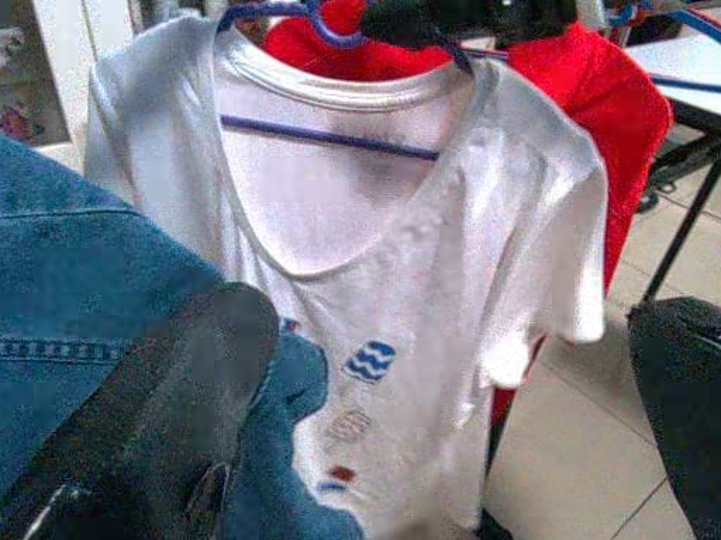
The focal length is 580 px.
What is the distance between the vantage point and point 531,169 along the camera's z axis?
0.378 m

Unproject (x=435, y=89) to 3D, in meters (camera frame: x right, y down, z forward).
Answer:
(0.049, -0.117, 0.365)

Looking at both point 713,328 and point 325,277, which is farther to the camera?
point 325,277

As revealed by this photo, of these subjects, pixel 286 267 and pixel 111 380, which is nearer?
pixel 111 380

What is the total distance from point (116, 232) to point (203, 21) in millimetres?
224

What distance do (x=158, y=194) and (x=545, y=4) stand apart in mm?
289

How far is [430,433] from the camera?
0.529 m

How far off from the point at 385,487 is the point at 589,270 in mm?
309

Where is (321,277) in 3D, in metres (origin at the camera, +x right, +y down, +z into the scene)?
(-0.028, 0.005, 0.430)

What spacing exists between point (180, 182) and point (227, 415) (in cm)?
35.8

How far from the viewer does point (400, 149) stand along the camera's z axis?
388 millimetres

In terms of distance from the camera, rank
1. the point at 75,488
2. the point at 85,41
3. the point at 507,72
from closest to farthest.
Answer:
the point at 75,488 → the point at 507,72 → the point at 85,41

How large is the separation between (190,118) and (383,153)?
0.431 ft

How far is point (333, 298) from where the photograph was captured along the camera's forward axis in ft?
1.443

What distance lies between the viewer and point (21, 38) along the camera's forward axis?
836 millimetres

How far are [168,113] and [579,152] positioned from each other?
275 millimetres

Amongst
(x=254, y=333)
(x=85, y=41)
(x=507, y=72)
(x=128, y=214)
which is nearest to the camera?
(x=254, y=333)

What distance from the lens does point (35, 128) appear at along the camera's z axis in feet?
2.995

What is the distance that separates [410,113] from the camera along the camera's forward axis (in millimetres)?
377

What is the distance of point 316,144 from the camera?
0.396 meters

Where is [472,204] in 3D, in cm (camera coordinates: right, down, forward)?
(7.8, -4.5, 38.8)

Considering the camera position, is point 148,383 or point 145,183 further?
point 145,183

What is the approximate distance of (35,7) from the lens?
2.623 ft
